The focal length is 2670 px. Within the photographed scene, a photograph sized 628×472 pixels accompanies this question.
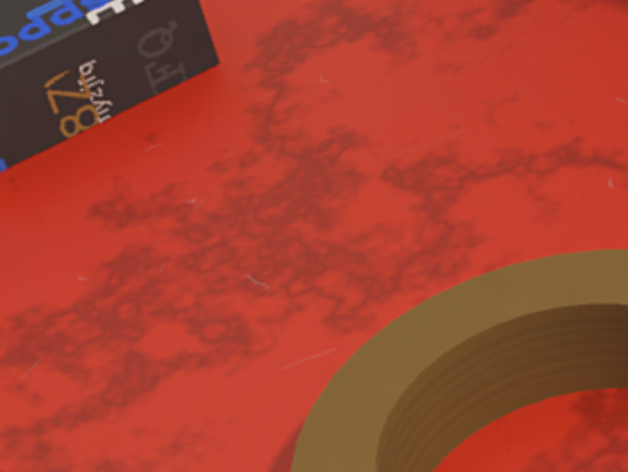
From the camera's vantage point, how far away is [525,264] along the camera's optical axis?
0.569m

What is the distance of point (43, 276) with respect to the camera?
651 mm

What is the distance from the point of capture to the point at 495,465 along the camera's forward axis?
0.558 m

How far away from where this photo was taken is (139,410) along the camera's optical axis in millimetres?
602

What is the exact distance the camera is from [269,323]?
615 millimetres

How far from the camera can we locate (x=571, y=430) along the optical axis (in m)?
0.561

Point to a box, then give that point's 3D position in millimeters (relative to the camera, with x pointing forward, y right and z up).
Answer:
[27,16], at (691, -74, 56)

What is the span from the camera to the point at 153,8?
68.8 cm

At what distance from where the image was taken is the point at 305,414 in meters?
0.587
